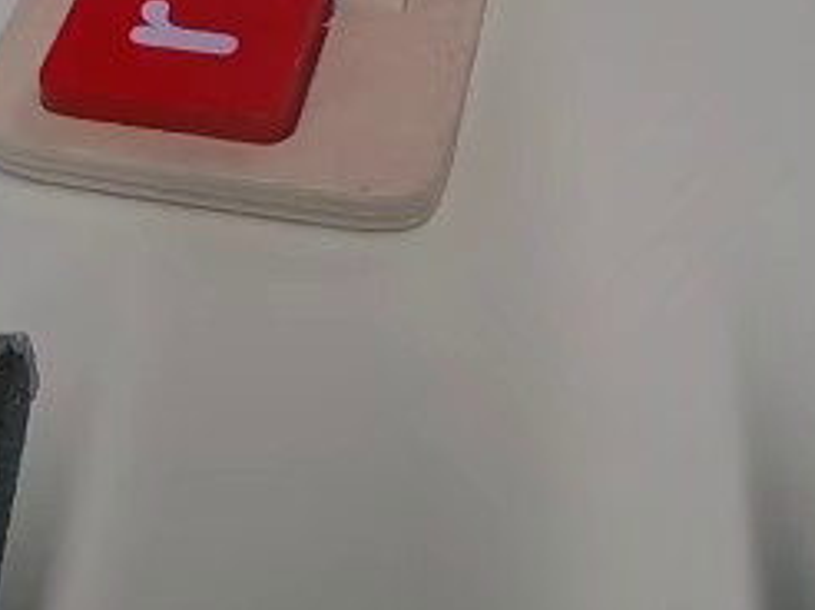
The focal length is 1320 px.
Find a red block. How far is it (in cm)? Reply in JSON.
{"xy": [193, 34], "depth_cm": 17.6}
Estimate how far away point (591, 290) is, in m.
0.165
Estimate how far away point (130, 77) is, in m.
0.172
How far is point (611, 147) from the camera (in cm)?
17.9
